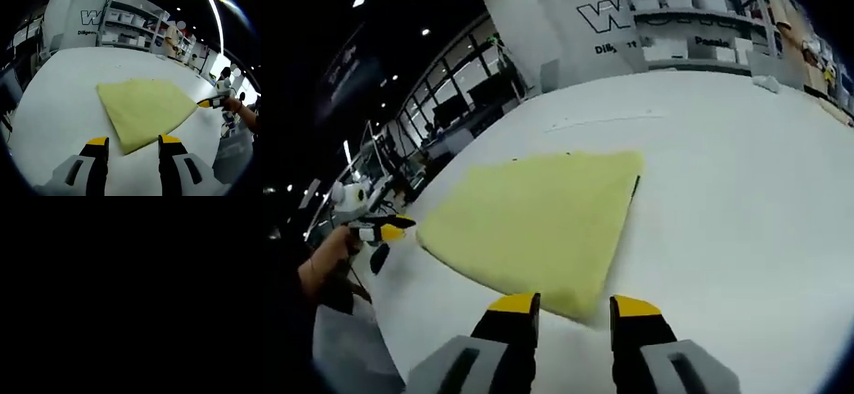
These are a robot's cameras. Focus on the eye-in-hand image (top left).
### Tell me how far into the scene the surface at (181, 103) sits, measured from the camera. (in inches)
12.0

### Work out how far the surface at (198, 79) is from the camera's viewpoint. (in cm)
86.8

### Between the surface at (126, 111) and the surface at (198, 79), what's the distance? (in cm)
113.0

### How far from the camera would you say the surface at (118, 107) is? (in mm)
208

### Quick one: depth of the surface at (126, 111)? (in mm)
205

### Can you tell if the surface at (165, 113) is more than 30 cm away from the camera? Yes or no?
No.

